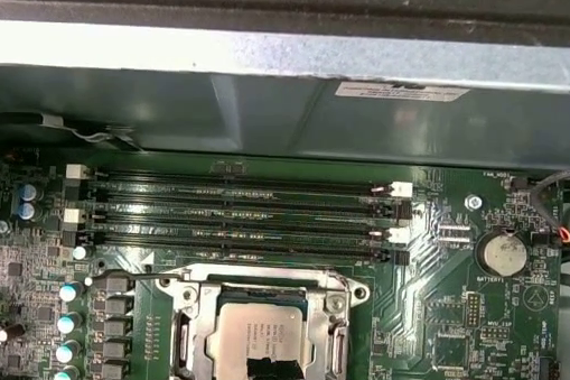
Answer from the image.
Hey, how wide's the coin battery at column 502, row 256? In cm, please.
Around 2.3cm
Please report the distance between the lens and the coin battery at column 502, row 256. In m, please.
Around 0.206m
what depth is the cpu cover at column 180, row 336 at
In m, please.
Around 0.210m
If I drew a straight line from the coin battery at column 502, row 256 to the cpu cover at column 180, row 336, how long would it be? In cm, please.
Around 15.6cm
